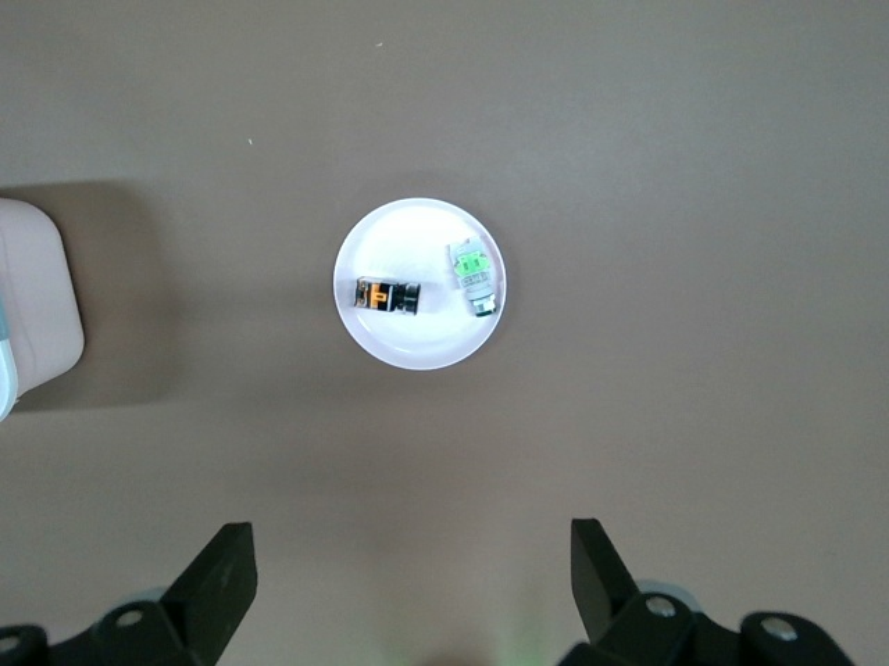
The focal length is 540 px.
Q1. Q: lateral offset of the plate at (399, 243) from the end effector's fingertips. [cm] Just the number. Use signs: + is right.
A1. -3.7

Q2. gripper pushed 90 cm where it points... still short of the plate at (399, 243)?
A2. no

